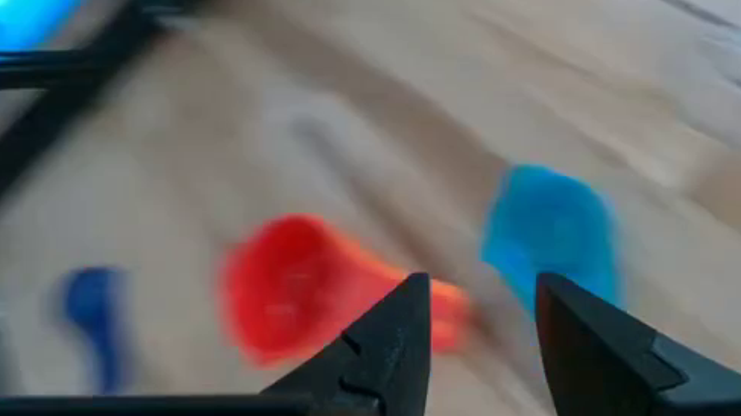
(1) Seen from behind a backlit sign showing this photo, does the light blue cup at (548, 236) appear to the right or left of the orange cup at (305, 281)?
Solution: left
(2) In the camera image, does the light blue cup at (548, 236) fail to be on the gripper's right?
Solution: no
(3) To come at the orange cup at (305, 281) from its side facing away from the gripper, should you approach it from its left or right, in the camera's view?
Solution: left
